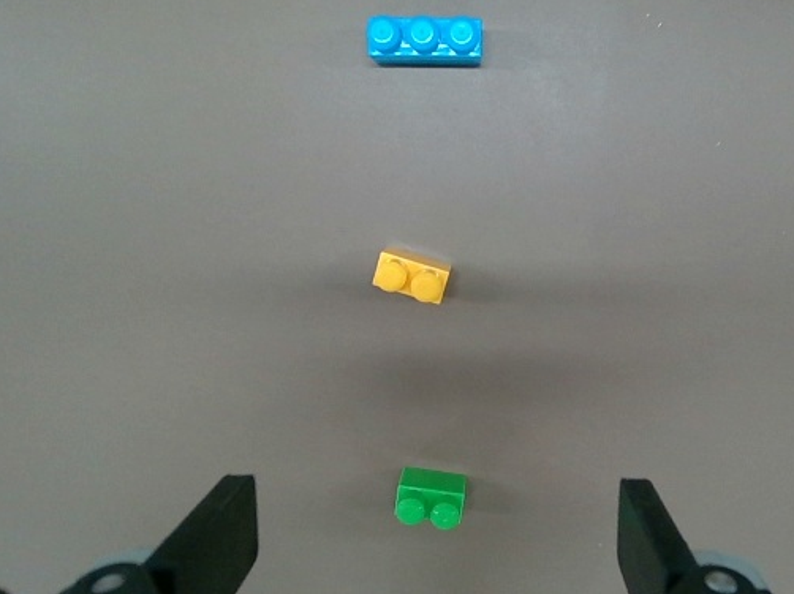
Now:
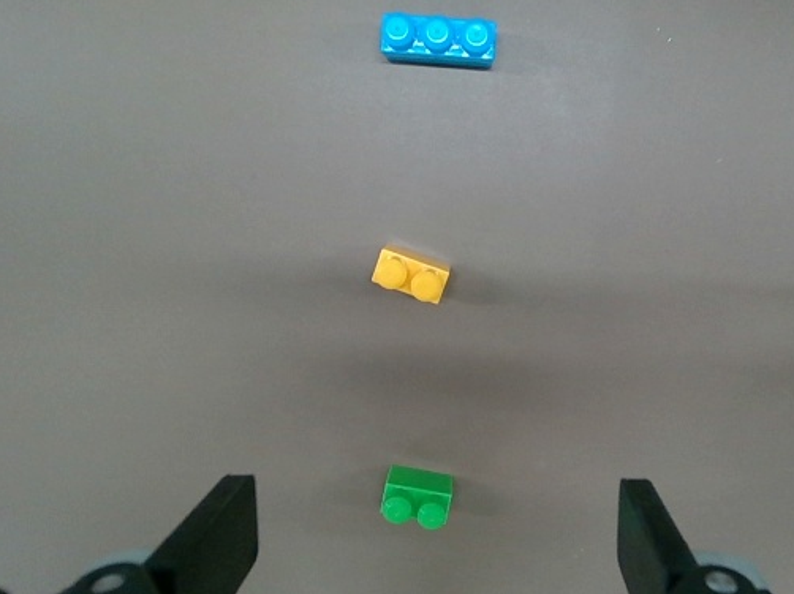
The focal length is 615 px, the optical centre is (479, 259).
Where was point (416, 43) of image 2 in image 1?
[403, 45]
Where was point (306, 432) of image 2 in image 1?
[317, 437]
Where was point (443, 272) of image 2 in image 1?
[443, 272]
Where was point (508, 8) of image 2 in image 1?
[494, 4]
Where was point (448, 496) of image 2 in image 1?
[461, 496]
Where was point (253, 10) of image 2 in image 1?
[243, 22]
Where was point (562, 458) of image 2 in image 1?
[574, 454]
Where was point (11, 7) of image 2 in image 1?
[12, 35]
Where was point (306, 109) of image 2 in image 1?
[299, 118]
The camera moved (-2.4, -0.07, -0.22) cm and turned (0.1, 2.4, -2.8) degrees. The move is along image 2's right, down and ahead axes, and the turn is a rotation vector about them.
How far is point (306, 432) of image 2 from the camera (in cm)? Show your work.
Same point in image 1: (317, 437)
Lens distortion: small
Without the rotation = (317, 437) rotated by (-0.1, -2.4, 2.8) degrees = (280, 432)
Disparity in x = 280 - 306 = -26 px
Pixels from centre = 280 - 479 = -199 px
Depth = (focal length × move right - pixels from centre × move ahead) / disparity = (615 × (-2.4) - (-199) × (-0.22)) / (-26) = (-1476 - 43.78) / (-26) = -1519.78 / (-26) = 58.5 cm
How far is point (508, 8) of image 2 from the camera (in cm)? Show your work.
Same point in image 1: (494, 4)
Lens distortion: small
Without the rotation = (494, 4) rotated by (-0.1, -2.4, 2.8) degrees = (481, 6)
Disparity in x = 481 - 508 = -27 px
Pixels from centre = 481 - 479 = 2 px
Depth = (focal length × move right - pixels from centre × move ahead) / disparity = (615 × (-2.4) - 2 × (-0.22)) / (-27) = (-1476 - (-0.44)) / (-27) = -1475.56 / (-27) = 54.7 cm
